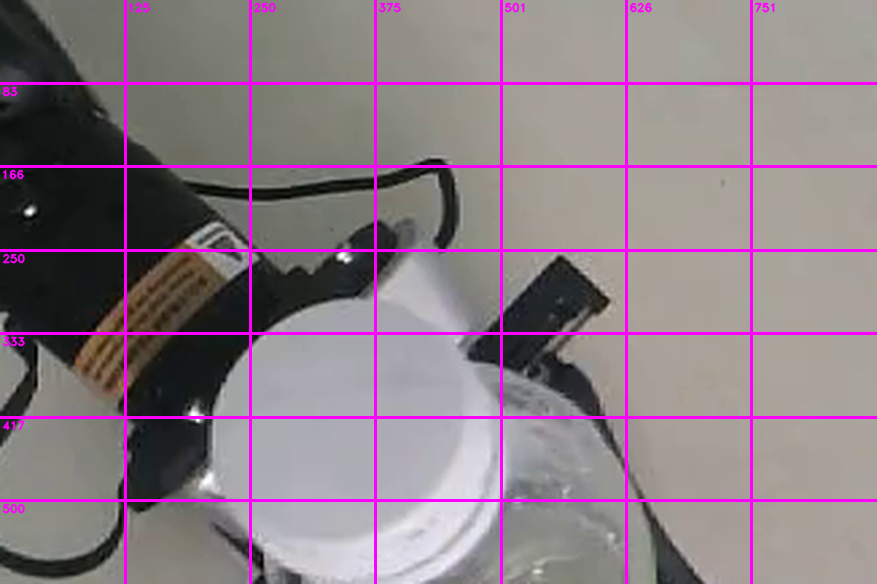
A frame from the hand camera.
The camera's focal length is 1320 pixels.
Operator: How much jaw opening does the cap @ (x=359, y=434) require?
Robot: Around 4.2 centimeters.
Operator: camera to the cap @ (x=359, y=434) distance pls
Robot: Around 18.2 centimeters.
